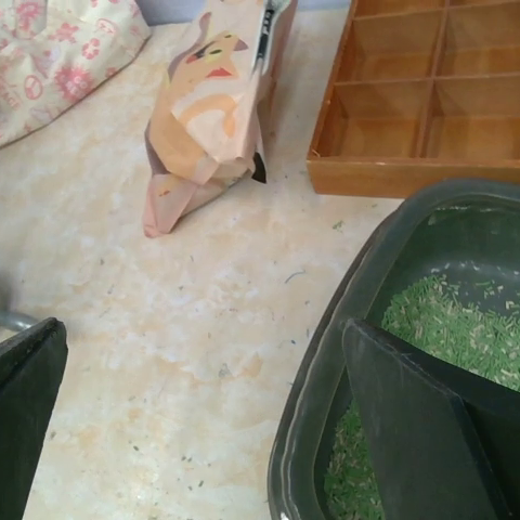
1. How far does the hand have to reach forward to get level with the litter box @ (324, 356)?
Roughly 1.6 in.
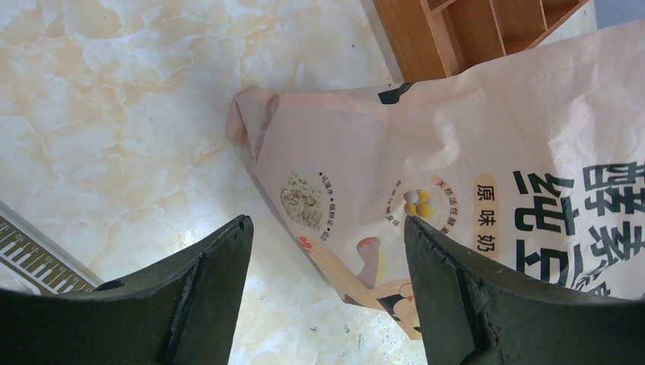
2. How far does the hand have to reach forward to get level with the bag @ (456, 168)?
Roughly 0.8 in.
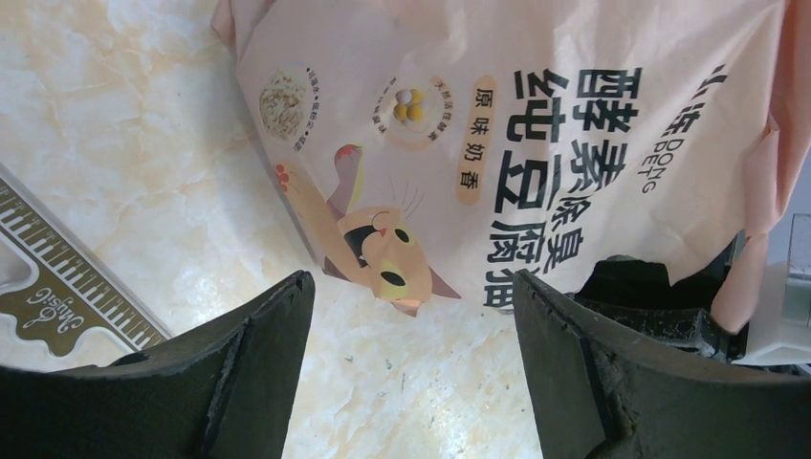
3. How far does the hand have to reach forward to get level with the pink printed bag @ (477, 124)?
Roughly 2.2 in.
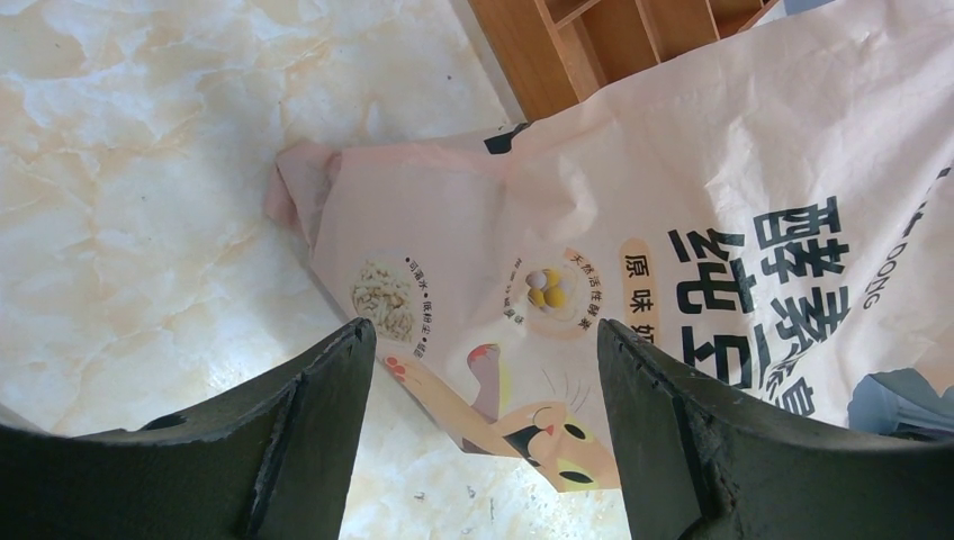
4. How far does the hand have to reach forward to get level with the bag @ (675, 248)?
Roughly 1.0 in.
